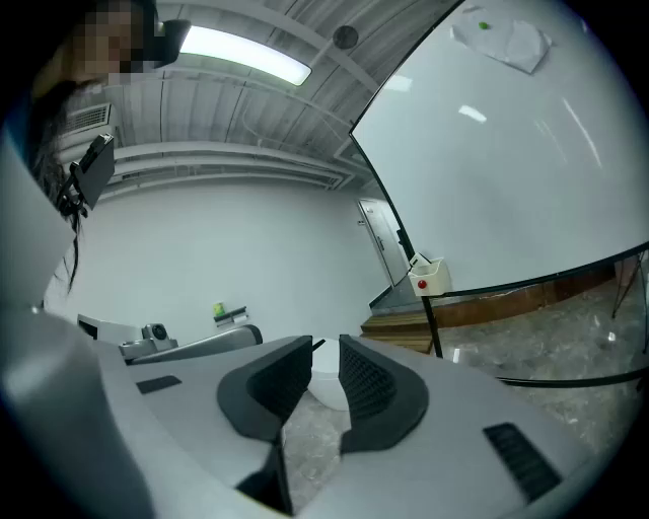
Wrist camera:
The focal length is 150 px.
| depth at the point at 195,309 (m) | 1.06 |
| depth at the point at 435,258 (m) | 0.53 |
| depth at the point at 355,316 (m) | 2.10 |
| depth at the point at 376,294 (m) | 2.56 |
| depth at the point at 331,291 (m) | 2.00 |
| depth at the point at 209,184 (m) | 1.46 |
